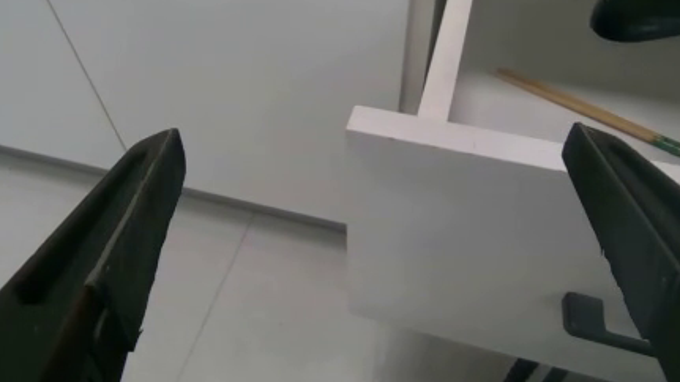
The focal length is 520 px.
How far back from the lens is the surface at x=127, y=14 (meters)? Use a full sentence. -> The surface at x=127, y=14 sits 0.522 m from the camera.
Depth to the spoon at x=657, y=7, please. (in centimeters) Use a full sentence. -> The spoon at x=657, y=7 has a depth from the camera of 26.1 cm.
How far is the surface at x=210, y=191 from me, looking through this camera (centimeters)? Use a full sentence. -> From the viewpoint of this photo, the surface at x=210, y=191 is 74.9 cm away.
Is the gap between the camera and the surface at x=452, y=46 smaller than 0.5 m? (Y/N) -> Y
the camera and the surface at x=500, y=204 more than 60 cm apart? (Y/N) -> N
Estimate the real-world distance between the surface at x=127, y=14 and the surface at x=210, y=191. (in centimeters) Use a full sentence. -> The 3D distance between the surface at x=127, y=14 and the surface at x=210, y=191 comes to 29.3 cm.
